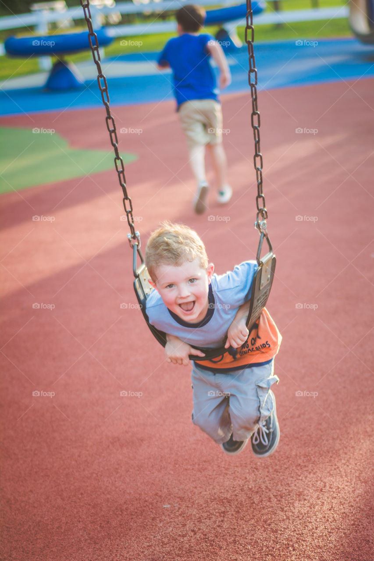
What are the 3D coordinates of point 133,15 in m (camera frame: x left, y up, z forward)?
(3.14, 15.58, 29.31)

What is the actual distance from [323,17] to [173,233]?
1708 centimetres

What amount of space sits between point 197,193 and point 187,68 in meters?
1.29

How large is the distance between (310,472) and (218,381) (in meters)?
0.62

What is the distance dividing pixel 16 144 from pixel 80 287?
20.6 ft

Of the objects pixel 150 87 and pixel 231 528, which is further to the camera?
pixel 150 87

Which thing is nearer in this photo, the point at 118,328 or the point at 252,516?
the point at 252,516

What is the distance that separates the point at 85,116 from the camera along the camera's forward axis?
449 inches

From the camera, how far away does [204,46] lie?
5.00 meters

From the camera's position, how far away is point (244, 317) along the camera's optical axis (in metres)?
2.10

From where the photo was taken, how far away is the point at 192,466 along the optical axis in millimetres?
2525

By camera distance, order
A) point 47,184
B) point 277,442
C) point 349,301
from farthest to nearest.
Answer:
point 47,184
point 349,301
point 277,442

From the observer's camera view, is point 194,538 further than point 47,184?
No

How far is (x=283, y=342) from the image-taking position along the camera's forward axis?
3363 millimetres

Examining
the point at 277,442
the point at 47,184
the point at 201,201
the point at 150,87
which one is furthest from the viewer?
the point at 150,87

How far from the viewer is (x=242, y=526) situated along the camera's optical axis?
7.10 feet

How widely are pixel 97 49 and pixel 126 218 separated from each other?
3.96 meters

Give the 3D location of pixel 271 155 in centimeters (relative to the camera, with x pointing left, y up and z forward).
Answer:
(-119, 176, 706)

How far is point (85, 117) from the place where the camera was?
11305 mm

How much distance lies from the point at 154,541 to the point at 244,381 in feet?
2.60

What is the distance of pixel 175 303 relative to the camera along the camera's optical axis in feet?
6.42

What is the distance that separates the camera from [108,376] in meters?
3.31

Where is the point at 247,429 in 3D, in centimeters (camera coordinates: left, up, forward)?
(-28, -70, 233)
